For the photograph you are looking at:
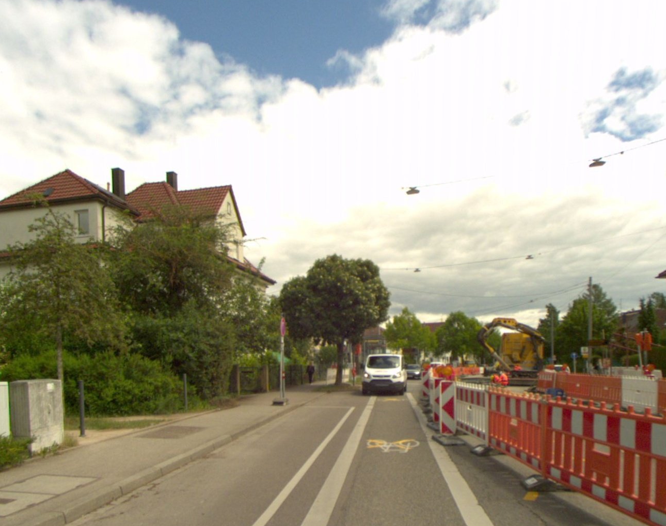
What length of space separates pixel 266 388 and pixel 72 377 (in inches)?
452

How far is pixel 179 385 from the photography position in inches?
541

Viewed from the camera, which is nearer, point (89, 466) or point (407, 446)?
point (89, 466)

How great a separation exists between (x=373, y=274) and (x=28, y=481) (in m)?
21.0

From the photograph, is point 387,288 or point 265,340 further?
point 387,288

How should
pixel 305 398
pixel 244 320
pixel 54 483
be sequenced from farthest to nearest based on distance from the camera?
pixel 305 398 > pixel 244 320 > pixel 54 483

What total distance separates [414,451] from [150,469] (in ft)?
14.3

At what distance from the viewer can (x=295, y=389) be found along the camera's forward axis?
1001 inches

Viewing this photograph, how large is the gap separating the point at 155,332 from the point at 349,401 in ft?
24.6

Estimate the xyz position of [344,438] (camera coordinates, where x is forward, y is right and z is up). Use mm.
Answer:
(9877, 243, -3852)

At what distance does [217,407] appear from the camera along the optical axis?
14118 mm

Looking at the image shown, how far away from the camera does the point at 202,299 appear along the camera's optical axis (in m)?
18.8

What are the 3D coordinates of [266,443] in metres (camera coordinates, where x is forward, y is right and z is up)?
(9.20, -1.39, -3.71)

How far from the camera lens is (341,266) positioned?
26623 millimetres

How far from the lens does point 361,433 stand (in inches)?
385

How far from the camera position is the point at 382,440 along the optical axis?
29.5 feet

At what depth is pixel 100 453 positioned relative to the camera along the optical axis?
7.71 meters

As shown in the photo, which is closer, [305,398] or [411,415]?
[411,415]

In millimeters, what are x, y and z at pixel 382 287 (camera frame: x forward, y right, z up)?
(25710, 2637, -1370)

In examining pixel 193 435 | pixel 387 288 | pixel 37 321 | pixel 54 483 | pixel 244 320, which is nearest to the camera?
pixel 54 483

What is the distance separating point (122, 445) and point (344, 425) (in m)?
5.08

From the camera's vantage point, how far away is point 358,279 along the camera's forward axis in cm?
2481

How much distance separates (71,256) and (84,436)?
13.8ft
